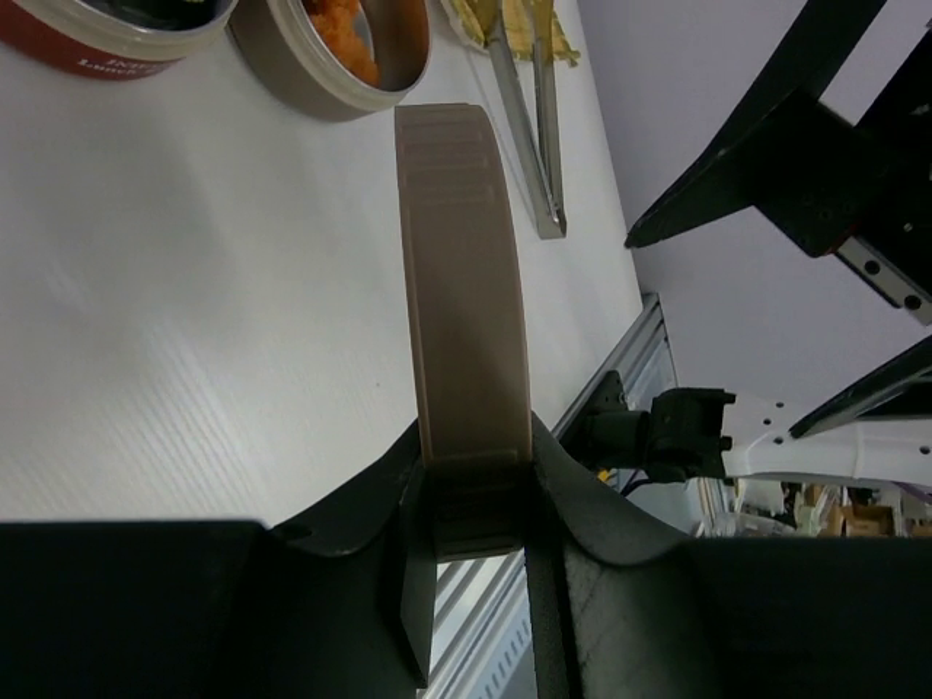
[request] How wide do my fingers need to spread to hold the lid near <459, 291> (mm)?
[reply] 20 mm.
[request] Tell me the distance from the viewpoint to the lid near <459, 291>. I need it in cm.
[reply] 10.1 cm.
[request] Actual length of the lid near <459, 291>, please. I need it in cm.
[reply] 9.5 cm.
